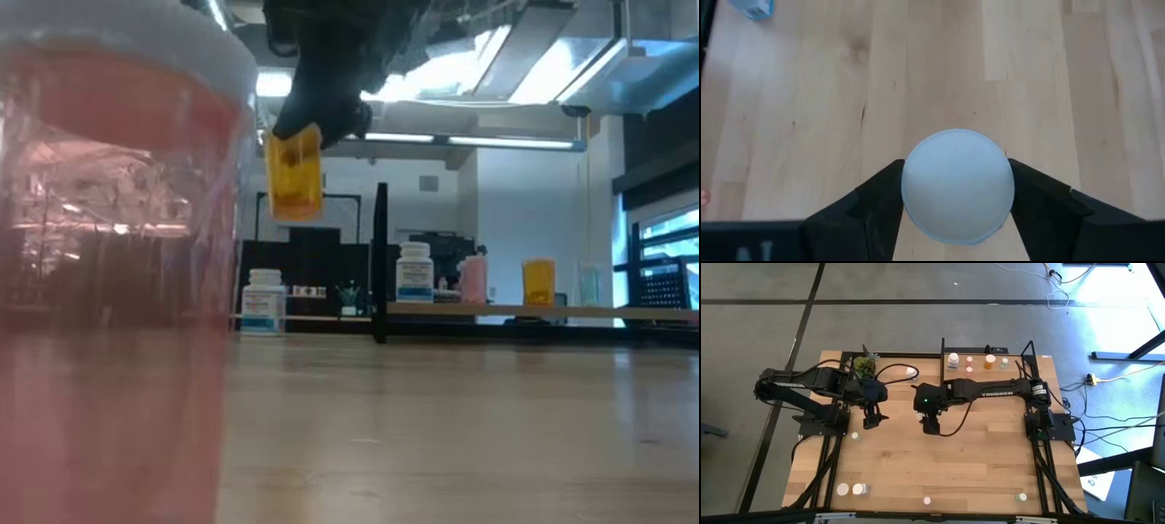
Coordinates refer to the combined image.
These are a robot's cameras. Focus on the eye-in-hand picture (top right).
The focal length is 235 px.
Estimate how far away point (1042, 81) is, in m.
0.267
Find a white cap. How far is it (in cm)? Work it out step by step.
Position in the image: (912, 181)
Edges: (958, 129), (958, 244)
Size in pixels = 244 - 129 = 115 px
Actual size ~ 4.4 cm
Depth = focal length * actual size / size in pixels = 235 * 4.4 / 115 = 9.0 cm
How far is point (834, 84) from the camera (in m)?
0.293
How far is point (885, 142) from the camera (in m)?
0.271
